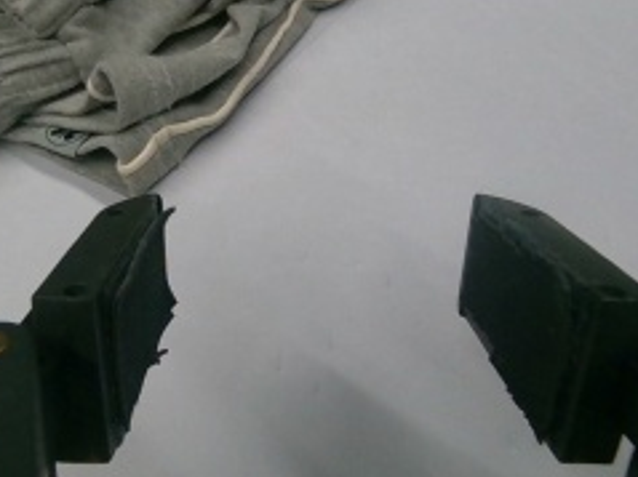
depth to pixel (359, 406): 0.132 m
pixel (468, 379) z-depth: 0.136 m
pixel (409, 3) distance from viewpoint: 0.226 m
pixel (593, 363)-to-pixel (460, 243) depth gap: 0.082 m
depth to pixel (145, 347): 0.087 m
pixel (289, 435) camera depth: 0.129 m
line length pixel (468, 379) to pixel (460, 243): 0.038 m
